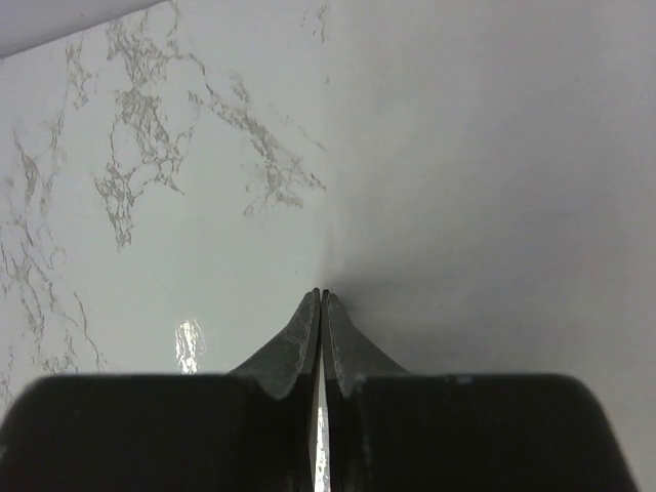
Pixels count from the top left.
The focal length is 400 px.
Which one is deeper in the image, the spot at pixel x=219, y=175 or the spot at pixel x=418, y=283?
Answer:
The spot at pixel x=219, y=175.
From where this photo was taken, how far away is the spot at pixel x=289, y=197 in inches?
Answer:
Approximately 7.7 inches.
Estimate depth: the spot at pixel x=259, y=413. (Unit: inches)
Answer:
Approximately 1.6 inches.
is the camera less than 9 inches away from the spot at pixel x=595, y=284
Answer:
Yes.
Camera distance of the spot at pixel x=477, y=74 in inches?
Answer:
Approximately 6.5 inches.
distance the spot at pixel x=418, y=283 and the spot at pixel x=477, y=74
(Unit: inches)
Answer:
Approximately 3.6 inches.
